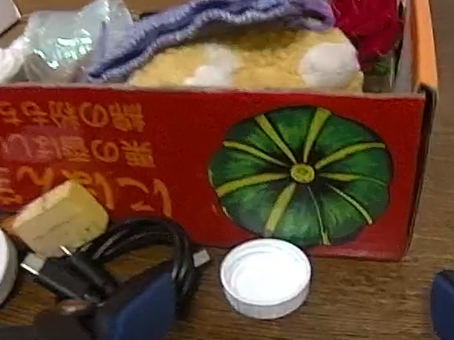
A mislabeled point sits on the yellowish block @ (58, 218) although it was supposed to mark the white bottle cap @ (266, 278). Is the mistake an offset to the left or right?
(A) right
(B) left
B

Would pulling the yellowish block @ (58, 218) toward the white bottle cap @ (266, 278) mean dragging it to the left in the image?
(A) no
(B) yes
A

Which half of the photo would you search to find the part of the red cardboard box @ (125, 148), right or left?
(A) right
(B) left
B

Discarding the one that sits lower in the picture, which of the purple pouch or the yellowish block @ (58, 218) is kept?
(A) the purple pouch
(B) the yellowish block
A

